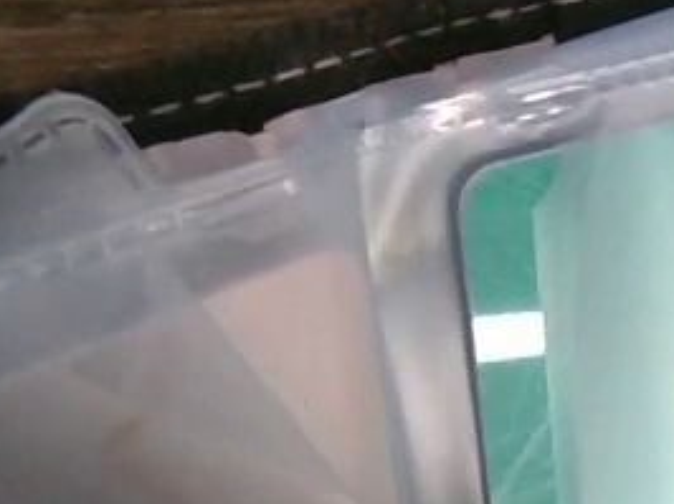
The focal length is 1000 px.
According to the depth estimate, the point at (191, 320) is 7 centimeters from the camera.
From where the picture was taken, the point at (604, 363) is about 8 centimeters away.
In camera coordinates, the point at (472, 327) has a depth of 7 centimeters.
